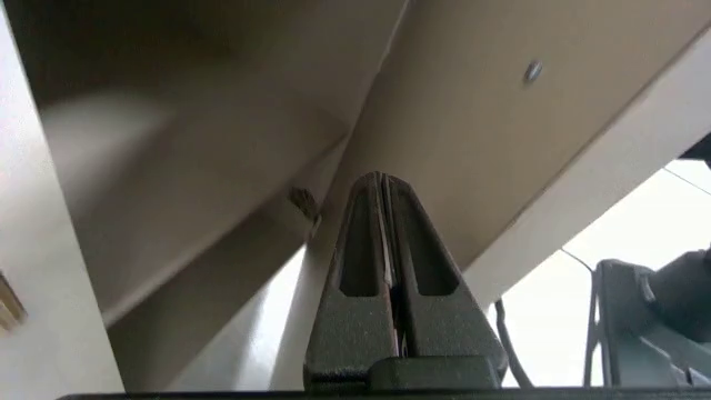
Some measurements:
What's the camera's distance to point column 259, row 249? Measure in centimetres. 61.3
What's the spatial distance between point column 188, row 19 and point column 319, row 190? Measure in centimetres. 33.1
From the camera, how far is point column 188, row 19? Measure in centimetres. 54.3
Which object, point column 159, row 121 or point column 223, row 102, has more distance to the camera? point column 223, row 102
